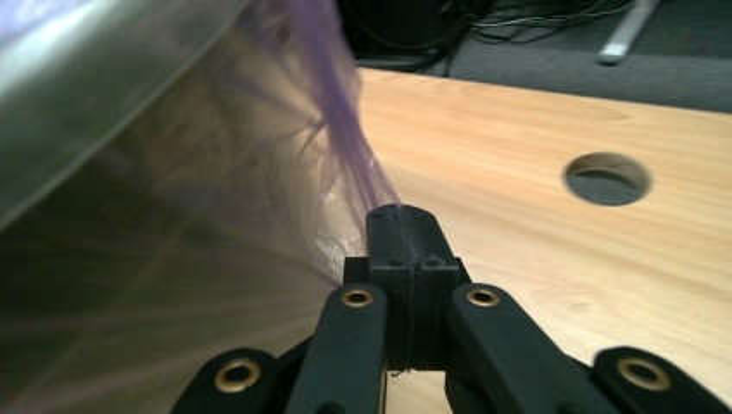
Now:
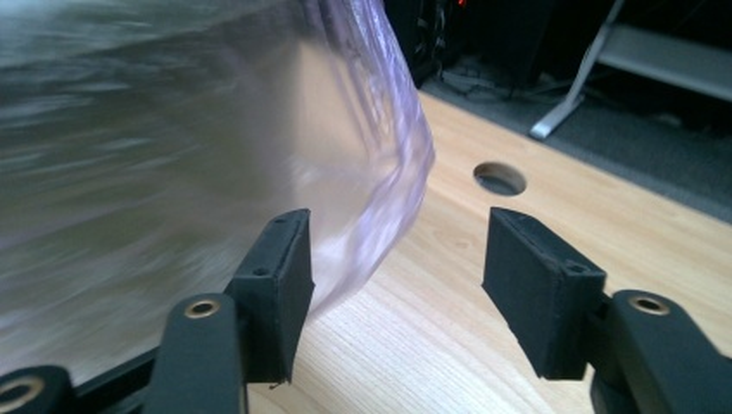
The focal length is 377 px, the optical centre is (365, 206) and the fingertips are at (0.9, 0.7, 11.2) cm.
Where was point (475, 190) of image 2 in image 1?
[574, 206]
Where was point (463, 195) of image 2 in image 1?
[559, 220]
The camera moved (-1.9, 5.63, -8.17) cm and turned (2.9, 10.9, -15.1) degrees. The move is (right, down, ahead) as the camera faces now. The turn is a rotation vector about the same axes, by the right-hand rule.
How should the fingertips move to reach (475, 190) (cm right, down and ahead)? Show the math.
Match in image 1: (574, 206)
Lens distortion: small
Without the rotation = (574, 206) rotated by (-2.9, -10.9, 15.1) degrees = (481, 266)
Disparity in y = 266 - 190 = 76 px
Pixels from centre = 266 - 206 = 60 px
Depth = (focal length × move down - pixels from centre × move ahead) / disparity = (377 × 5.63 - 60 × (-8.17)) / 76 = (2122.51 - (-490.2)) / 76 = 2612.71 / 76 = 34.4 cm
Right of the camera = (x - centre x) × depth / focal length = (475 - 365) × 34.4 / 377 = 10.0 cm
Down from the camera = (y - centre y) × depth / focal length = (190 - 206) × 34.4 / 377 = -1.5 cm
From the fingertips = (right, down, depth) - fingertips = (10.0, -1.5, 34.4) - (0.9, 0.7, 11.2) = (9.1, -2.2, 23.2) cm
Between the fingers? no
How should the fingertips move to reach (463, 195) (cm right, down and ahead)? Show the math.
Match in image 1: (559, 220)
Lens distortion: small
Without the rotation = (559, 220) rotated by (-2.9, -10.9, 15.1) degrees = (465, 275)
Disparity in y = 275 - 195 = 80 px
Pixels from centre = 275 - 206 = 69 px
Depth = (focal length × move down - pixels from centre × move ahead) / disparity = (377 × 5.63 - 69 × (-8.17)) / 80 = (2122.51 - (-563.73)) / 80 = 2686.24 / 80 = 33.6 cm
Right of the camera = (x - centre x) × depth / focal length = (463 - 365) × 33.6 / 377 = 8.7 cm
Down from the camera = (y - centre y) × depth / focal length = (195 - 206) × 33.6 / 377 = -1.0 cm
From the fingertips = (right, down, depth) - fingertips = (8.7, -1.0, 33.6) - (0.9, 0.7, 11.2) = (7.8, -1.7, 22.4) cm
Between the fingers? no
